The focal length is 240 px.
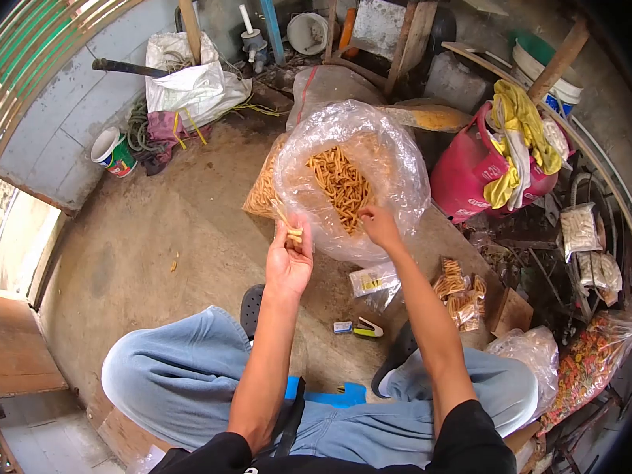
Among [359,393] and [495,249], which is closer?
[359,393]

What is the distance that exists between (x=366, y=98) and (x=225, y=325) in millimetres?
808

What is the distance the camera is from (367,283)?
0.697 meters

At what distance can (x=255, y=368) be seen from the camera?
0.317 m

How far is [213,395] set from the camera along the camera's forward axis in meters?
0.287

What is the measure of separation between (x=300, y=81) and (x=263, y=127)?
238mm

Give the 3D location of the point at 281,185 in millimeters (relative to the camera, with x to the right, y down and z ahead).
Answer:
(-75, -114, 521)

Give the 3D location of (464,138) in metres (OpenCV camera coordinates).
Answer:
(0.394, -0.259, 0.509)

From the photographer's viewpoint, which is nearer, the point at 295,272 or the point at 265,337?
the point at 265,337

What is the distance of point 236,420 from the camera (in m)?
0.269

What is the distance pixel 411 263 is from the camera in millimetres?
425

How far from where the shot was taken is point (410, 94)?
92.6 centimetres

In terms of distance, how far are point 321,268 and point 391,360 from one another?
1.151ft

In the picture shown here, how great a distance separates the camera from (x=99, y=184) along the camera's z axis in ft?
2.693

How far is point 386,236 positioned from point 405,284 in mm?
104

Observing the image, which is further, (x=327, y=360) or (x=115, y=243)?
(x=115, y=243)

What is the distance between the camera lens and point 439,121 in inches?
22.33

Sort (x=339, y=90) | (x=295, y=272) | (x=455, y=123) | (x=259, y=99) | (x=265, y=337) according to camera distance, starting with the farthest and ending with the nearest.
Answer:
(x=259, y=99) > (x=339, y=90) > (x=455, y=123) > (x=295, y=272) > (x=265, y=337)

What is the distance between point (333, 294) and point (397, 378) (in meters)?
0.317

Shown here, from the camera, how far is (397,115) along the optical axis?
0.576m

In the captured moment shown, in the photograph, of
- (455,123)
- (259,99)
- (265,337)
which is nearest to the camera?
(265,337)

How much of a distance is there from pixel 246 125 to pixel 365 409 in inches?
39.35

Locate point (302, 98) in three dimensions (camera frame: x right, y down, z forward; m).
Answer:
(-0.037, -0.480, 0.744)
